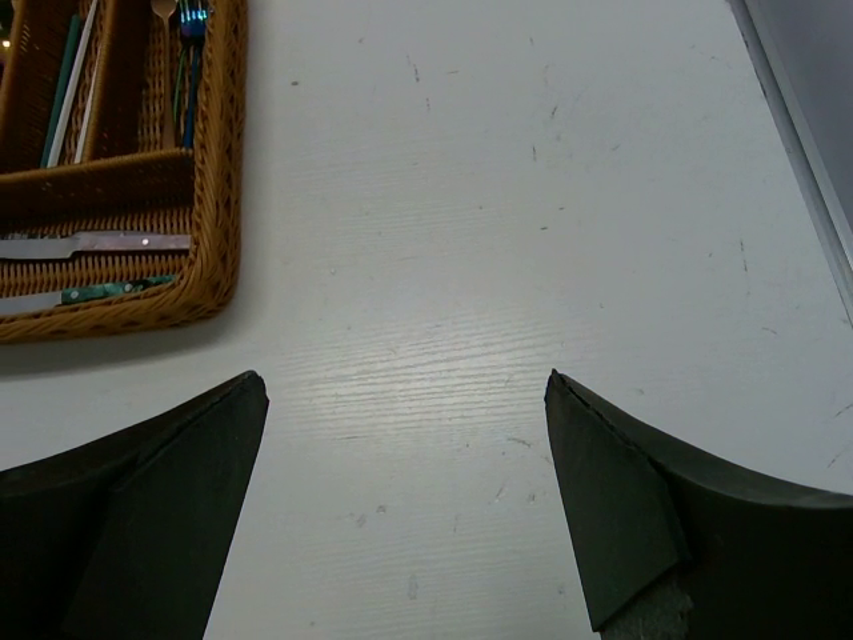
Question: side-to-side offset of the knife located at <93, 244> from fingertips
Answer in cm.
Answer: left by 26

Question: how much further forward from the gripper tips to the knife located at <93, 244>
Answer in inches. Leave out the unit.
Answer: 9

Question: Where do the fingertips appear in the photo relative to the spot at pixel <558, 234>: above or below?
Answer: below

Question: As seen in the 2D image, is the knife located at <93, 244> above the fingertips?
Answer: yes

